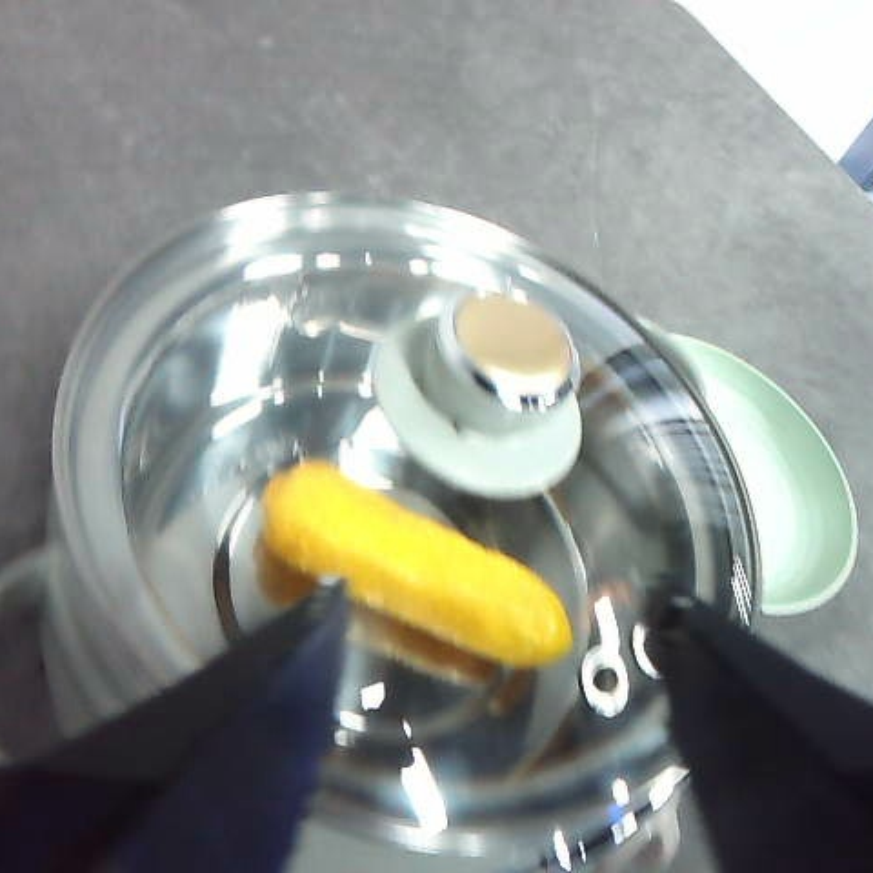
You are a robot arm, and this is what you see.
Question: If the image were flipped so that up becomes down, which side of the handle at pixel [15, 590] would the lid be on, left or right?
Answer: Right.

Question: To slide the lid toward the centre of the photo, which side of it should you push on, left or right?
Answer: Left.

Question: If you extend the line from the handle through the corn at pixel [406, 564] beyond the corn, does it keep heading right or left horizontally?
Answer: Right.

